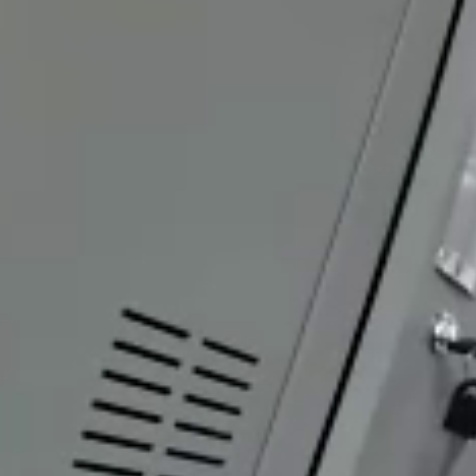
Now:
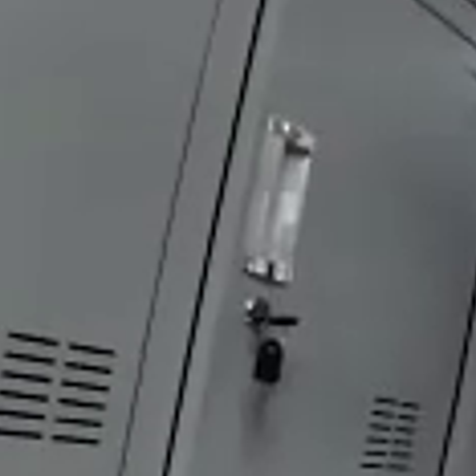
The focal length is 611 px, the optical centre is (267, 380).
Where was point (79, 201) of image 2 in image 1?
[248, 128]
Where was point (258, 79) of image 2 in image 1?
[465, 34]
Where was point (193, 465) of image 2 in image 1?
out of view
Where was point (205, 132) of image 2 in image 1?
[406, 79]
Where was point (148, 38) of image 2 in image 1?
out of view
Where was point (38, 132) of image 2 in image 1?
[210, 14]
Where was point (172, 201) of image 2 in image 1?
[360, 159]
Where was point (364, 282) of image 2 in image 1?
out of view
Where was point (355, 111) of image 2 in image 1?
out of view
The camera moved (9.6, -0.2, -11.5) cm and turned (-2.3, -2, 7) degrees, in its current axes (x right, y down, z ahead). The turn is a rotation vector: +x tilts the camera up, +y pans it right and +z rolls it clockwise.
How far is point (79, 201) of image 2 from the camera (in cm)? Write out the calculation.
In image 1: (248, 128)
Lens distortion: too large to triangulate
Depth by eye ≈ 33.6 cm
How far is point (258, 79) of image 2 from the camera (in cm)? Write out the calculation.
In image 1: (465, 34)
Lens distortion: too large to triangulate
Depth by eye ≈ 38.9 cm
